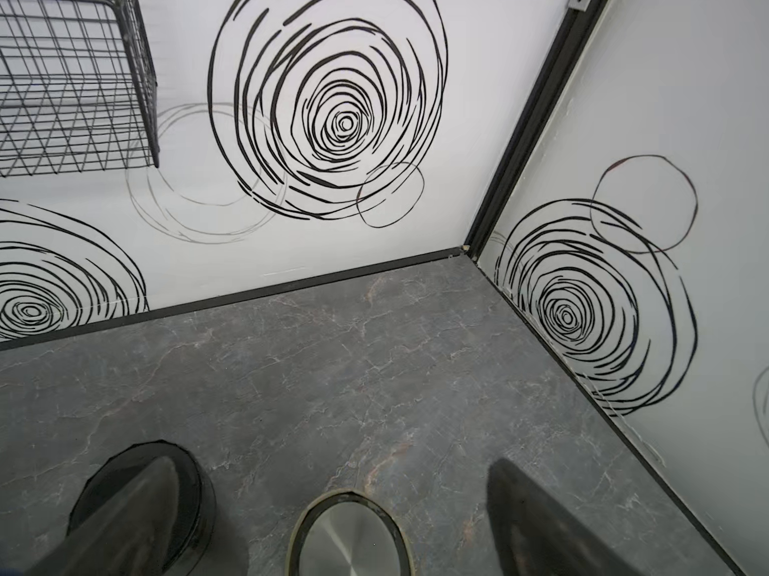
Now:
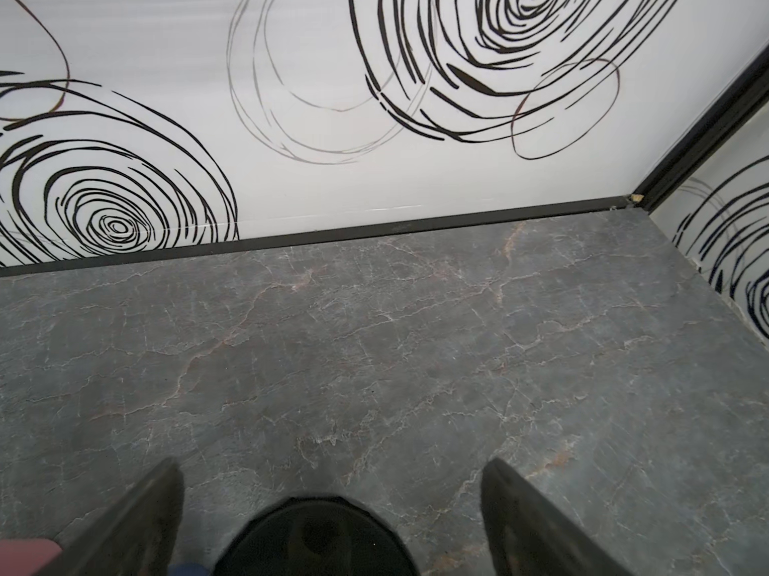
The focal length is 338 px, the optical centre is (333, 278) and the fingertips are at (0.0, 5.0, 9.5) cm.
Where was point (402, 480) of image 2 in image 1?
[282, 486]
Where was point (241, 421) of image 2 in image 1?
[146, 463]
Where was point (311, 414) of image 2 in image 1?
[208, 447]
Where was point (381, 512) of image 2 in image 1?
[264, 514]
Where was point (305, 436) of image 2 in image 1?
[203, 466]
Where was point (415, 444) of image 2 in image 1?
[294, 456]
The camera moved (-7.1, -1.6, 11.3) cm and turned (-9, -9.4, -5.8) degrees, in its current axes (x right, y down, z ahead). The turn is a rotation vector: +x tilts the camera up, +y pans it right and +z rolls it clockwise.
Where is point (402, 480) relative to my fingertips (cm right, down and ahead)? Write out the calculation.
Match in image 1: (282, 486)
Lens distortion: small
With the camera's turn undone = (282, 486) rotated by (9, 9.4, 5.8) degrees = (323, 414)
Disparity in x = 323 − 402 = -79 px
Pixels from centre = 323 − 333 = -10 px
Depth = (focal length × move right − pixels from centre × move ahead) ÷ disparity = (338 × (-7.1) − (-10) × 11.3) ÷ (-79) = (-2399.8 − (-113)) ÷ (-79) = -2286.8 ÷ (-79) = 28.9 cm
Right of the camera ≈ 6.0 cm
Down from the camera ≈ 16.2 cm
From the fingertips = (right, down, depth) − fingertips = (6.0, 16.2, 28.9) − (0.0, 5.0, 9.5) = (6.0, 11.2, 19.4) cm
Between the fingers? no
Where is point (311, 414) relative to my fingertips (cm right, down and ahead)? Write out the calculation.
Match in image 1: (208, 447)
Lens distortion: small
With the camera's turn undone = (208, 447) rotated by (9, 9.4, 5.8) degrees = (261, 370)
Disparity in x = 261 − 311 = -50 px
Pixels from centre = 261 − 333 = -72 px
Depth = (focal length × move right − pixels from centre × move ahead) ÷ disparity = (338 × (-7.1) − (-72) × 11.3) ÷ (-50) = (-2399.8 − (-813.6)) ÷ (-50) = -1586.2 ÷ (-50) = 31.7 cm
Right of the camera ≈ -2.1 cm
Down from the camera ≈ 12.0 cm
From the fingertips = (right, down, depth) − fingertips = (-2.1, 12.0, 31.7) − (0.0, 5.0, 9.5) = (-2.1, 7.0, 22.2) cm
Between the fingers? no
